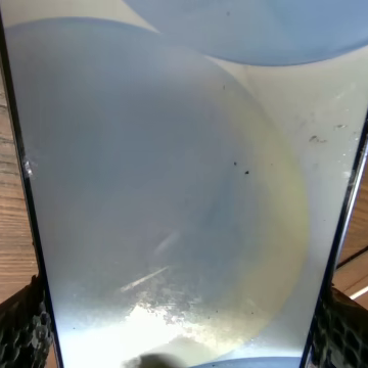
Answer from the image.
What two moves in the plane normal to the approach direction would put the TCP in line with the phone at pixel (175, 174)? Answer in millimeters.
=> left by 1 millimeter, then up by 41 millimeters
